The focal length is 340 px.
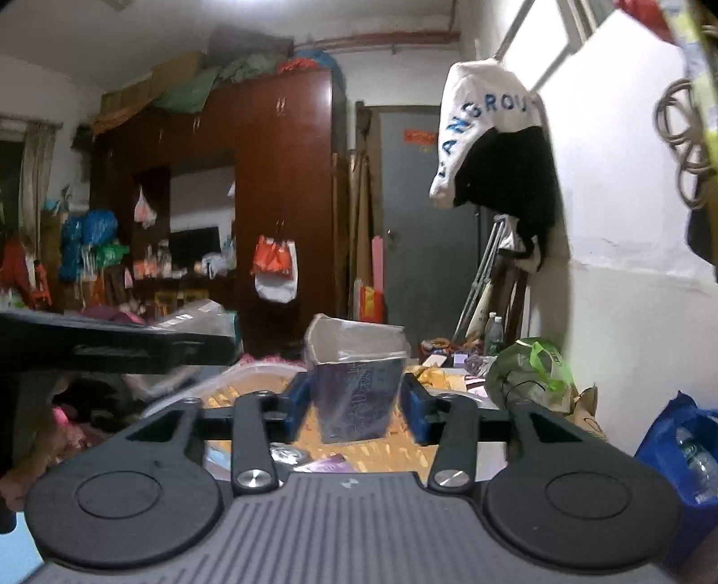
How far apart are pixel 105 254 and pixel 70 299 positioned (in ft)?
1.951

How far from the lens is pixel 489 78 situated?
1.030 meters

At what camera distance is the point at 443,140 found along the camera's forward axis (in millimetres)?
1055

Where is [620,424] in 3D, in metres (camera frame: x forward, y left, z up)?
(0.606, -0.664, -0.328)

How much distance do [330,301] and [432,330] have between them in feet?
2.856

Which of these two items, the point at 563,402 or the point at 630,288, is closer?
the point at 630,288

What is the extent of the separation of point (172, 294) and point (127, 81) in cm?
251.4

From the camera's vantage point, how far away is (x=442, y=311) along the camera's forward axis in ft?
8.681

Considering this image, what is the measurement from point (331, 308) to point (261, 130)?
4.851 ft

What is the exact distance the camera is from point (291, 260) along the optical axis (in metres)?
2.363

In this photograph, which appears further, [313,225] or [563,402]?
[313,225]

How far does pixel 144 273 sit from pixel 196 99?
1658 mm

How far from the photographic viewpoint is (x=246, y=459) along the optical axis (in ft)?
0.206

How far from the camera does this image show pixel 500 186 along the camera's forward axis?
1067 millimetres

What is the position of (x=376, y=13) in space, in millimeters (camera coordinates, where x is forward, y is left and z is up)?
(2274, -161, 2538)

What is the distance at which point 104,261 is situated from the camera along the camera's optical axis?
2388 millimetres

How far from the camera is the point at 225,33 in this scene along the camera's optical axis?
6.944 ft

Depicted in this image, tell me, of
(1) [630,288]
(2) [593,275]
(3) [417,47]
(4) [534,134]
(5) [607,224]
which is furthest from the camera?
(3) [417,47]

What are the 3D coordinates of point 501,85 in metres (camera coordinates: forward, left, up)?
(1.049, -0.559, 0.811)

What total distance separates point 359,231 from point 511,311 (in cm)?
150.9

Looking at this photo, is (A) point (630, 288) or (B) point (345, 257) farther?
(B) point (345, 257)

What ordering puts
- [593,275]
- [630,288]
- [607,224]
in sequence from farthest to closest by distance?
[593,275]
[607,224]
[630,288]

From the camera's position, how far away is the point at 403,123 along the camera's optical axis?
8.049ft
